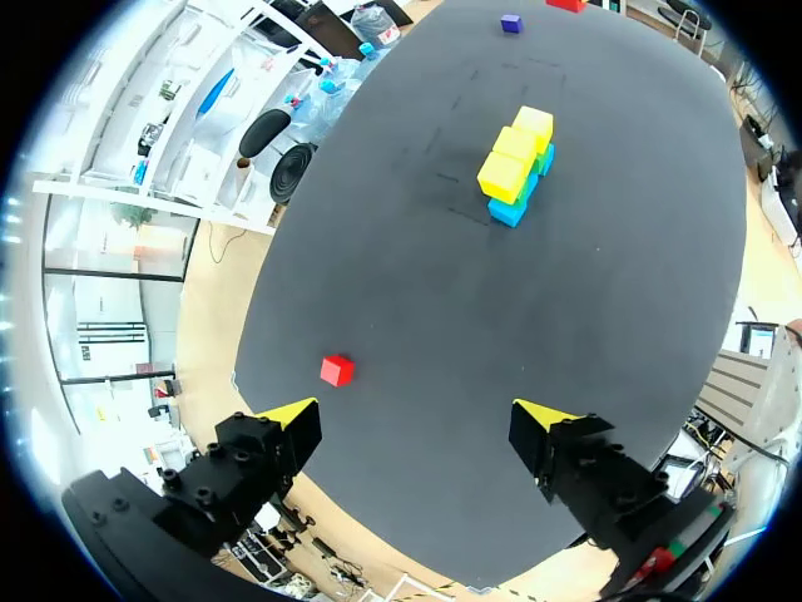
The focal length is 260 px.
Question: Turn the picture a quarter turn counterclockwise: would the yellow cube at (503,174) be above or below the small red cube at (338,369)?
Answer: above

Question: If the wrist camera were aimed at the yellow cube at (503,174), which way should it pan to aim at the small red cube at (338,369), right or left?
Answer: left

